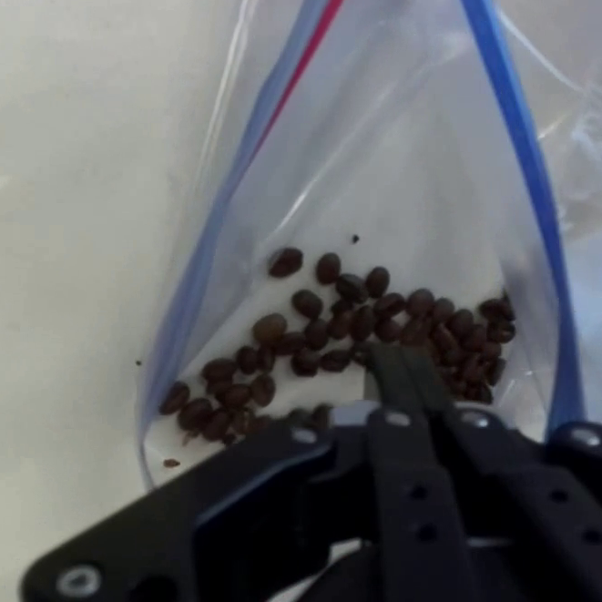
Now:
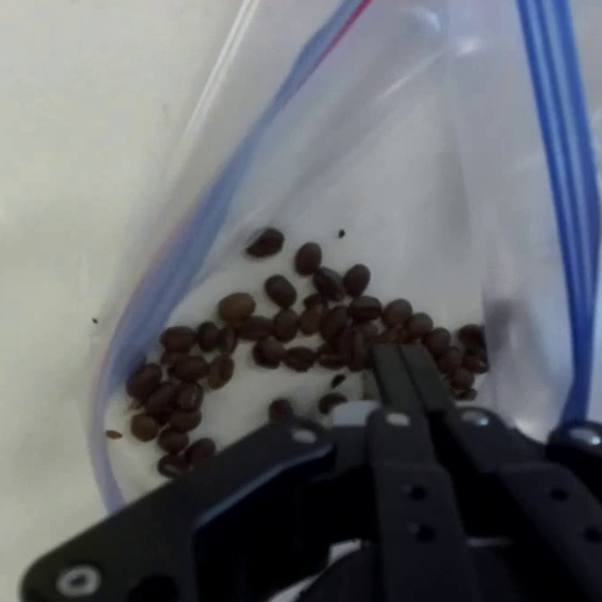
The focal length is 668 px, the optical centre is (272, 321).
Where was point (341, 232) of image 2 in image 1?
[355, 238]
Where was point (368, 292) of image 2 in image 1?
[389, 291]
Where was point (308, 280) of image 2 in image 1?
[331, 288]
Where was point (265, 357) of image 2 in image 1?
[303, 367]
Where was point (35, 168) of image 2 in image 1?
[63, 245]
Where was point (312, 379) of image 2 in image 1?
[350, 377]
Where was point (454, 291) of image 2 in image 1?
[475, 270]
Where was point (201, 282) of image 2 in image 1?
[233, 311]
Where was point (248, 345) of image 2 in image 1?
[285, 359]
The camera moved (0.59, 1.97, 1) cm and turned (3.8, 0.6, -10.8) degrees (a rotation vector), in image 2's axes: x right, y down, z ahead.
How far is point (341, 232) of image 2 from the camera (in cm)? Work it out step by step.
Match in image 1: (355, 238)
Lens distortion: small
With the camera's turn undone = (355, 238) rotated by (-3.8, -0.6, 10.8) degrees = (357, 299)
Parallax in y = 299 - 232 = 67 px
Pixels from centre = 299 - 321 = -22 px
Depth = (focal length * move down - pixels from centre * move ahead) / parallax = (668 * 1.97 - (-22) * 1) / 67 = (1315.96 - (-22)) / 67 = 1337.96 / 67 = 20.0 cm
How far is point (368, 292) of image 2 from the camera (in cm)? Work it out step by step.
Match in image 1: (389, 291)
Lens distortion: small
With the camera's turn undone = (389, 291) rotated by (-3.8, -0.6, 10.8) degrees = (381, 357)
Parallax in y = 357 - 292 = 65 px
Pixels from centre = 357 - 321 = 36 px
Depth = (focal length * move down - pixels from centre * move ahead) / parallax = (668 * 1.97 - 36 * 1) / 65 = (1315.96 - 36) / 65 = 1279.96 / 65 = 19.7 cm
